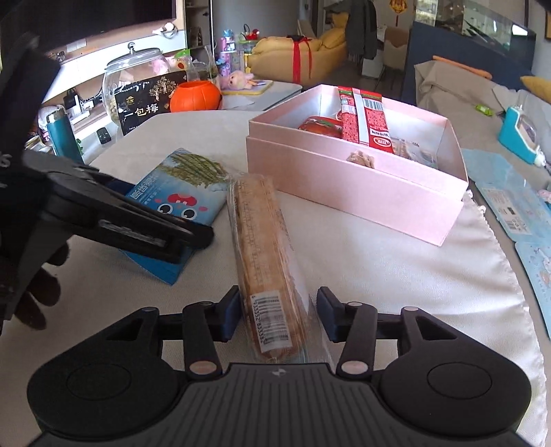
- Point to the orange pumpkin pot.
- column 194, row 96
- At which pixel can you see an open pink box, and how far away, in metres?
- column 344, row 185, 0.210 m
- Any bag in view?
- Yes.
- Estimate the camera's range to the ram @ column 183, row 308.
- I can't see the ram here.
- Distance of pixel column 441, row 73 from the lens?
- The camera's distance to pixel column 441, row 73 comes out to 1.098 m.
